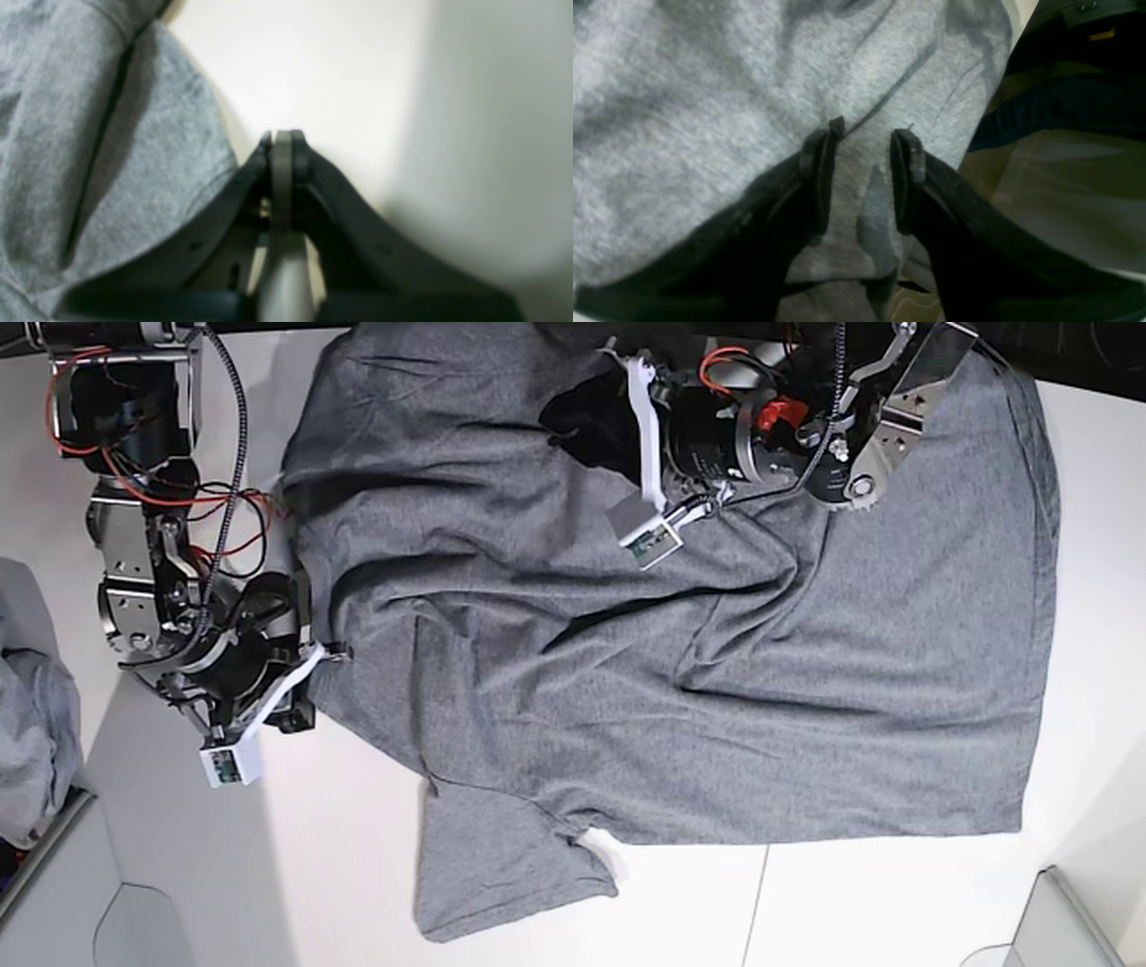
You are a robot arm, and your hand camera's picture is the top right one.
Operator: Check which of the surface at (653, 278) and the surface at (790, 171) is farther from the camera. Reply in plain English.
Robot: The surface at (790, 171) is the more distant one.
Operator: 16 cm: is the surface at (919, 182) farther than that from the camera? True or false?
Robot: False
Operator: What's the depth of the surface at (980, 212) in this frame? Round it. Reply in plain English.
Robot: It's about 6 cm away.
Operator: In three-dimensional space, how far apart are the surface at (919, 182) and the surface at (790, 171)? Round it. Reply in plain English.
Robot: Just about 4 cm.
